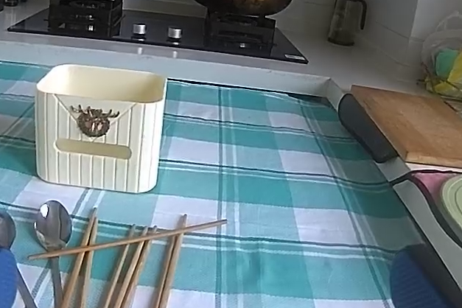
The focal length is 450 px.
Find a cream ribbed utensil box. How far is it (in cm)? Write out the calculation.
Pixel: (97, 119)
Opposite edges: (35, 121), (160, 134)
Size in pixels = sqrt((160 - 35)^2 + (134 - 121)^2) = 126 px
Actual size ≈ 15.8 cm
Distance = focal length * actual size / size in pixels = 450 * 15.8 / 126 = 56.4 cm
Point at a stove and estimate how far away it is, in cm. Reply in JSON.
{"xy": [105, 19], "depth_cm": 119.3}
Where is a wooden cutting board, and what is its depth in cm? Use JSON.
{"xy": [424, 129], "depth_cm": 70.8}
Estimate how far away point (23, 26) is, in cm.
108.5
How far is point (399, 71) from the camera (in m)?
1.112
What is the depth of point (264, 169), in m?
0.681
